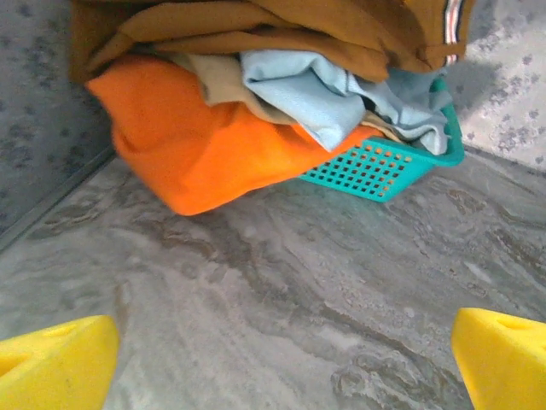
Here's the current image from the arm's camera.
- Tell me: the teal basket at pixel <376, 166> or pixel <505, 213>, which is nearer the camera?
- the teal basket at pixel <376, 166>
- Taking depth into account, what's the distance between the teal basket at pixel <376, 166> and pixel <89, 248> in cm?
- roughly 30 cm
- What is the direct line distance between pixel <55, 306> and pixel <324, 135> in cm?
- roughly 26 cm
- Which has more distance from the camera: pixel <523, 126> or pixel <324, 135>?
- pixel <523, 126>
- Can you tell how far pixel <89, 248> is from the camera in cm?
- roughly 30 cm
